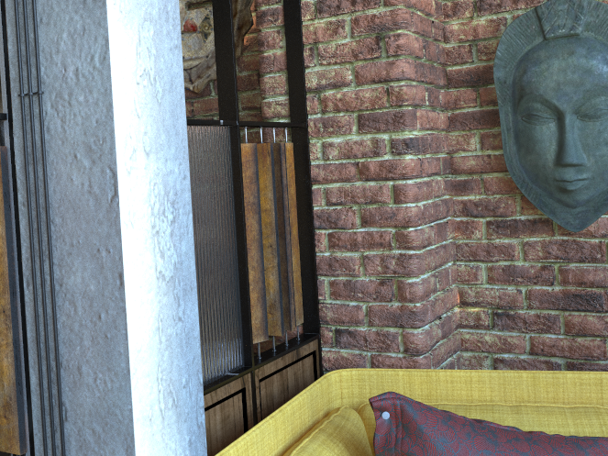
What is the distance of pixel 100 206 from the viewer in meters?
1.18

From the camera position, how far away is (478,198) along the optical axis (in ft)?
8.13

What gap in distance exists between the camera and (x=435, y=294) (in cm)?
232

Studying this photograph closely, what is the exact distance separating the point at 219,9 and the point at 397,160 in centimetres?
63

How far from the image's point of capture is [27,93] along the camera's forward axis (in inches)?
47.7

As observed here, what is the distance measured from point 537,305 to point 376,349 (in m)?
0.50

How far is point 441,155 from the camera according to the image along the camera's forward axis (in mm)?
2463

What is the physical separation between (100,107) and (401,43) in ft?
3.86

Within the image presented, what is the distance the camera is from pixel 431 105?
234 cm

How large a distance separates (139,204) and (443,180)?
1.38 m

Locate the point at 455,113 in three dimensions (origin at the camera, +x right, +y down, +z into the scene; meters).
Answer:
(0.44, -0.34, 2.48)

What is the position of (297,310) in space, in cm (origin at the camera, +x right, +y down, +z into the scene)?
(-2, 22, 225)

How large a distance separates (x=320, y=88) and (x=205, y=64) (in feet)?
2.21

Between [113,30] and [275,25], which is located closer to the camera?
[113,30]

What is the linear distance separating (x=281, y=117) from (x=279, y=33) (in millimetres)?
240

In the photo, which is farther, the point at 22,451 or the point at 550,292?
the point at 550,292

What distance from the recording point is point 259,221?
205cm

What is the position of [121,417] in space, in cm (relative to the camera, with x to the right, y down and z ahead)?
(-27, 28, 120)

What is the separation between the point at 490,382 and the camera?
2154mm

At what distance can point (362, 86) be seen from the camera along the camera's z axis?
2222 millimetres

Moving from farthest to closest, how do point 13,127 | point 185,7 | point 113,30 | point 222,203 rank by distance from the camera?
point 185,7
point 222,203
point 13,127
point 113,30

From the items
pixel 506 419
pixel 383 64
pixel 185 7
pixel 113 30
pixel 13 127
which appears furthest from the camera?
pixel 185 7

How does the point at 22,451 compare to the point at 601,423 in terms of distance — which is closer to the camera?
the point at 22,451
